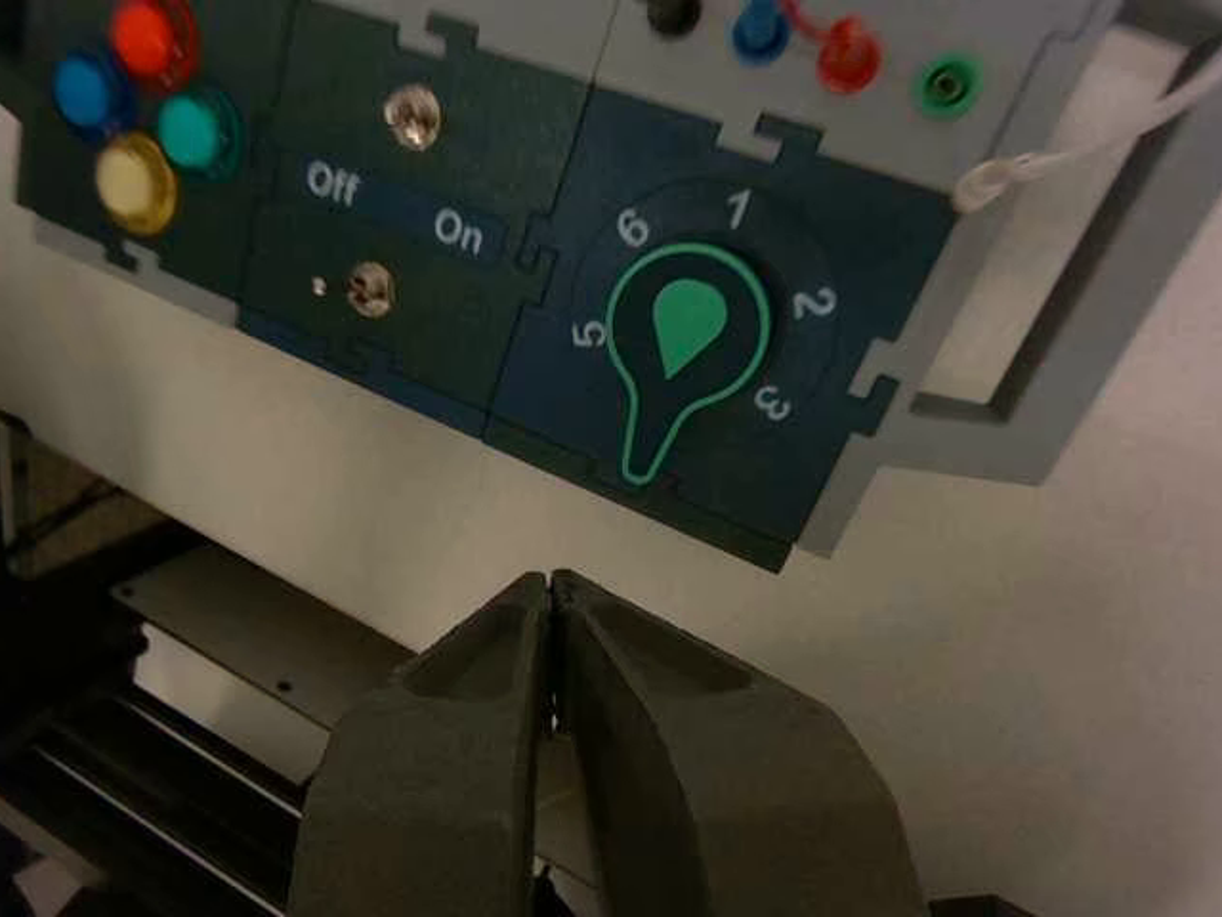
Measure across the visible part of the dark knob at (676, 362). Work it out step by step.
True size ≈ 3.8 cm
Opposite edges: (610, 298), (717, 402)
Apparent size = √((717 − 610)² + (402 − 298)²) = 149 px
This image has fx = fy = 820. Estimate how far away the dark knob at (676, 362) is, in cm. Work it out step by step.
Distance from the camera = focal length × true size ÷ apparent size = 820 × 3.8 ÷ 149 = 20.9 cm
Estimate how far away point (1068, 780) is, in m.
0.30
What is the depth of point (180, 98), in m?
0.26
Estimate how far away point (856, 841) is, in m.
0.07
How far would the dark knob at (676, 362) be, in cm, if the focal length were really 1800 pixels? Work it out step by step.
Distance from the camera = focal length × true size ÷ apparent size = 1800 × 3.8 ÷ 149 = 45.9 cm
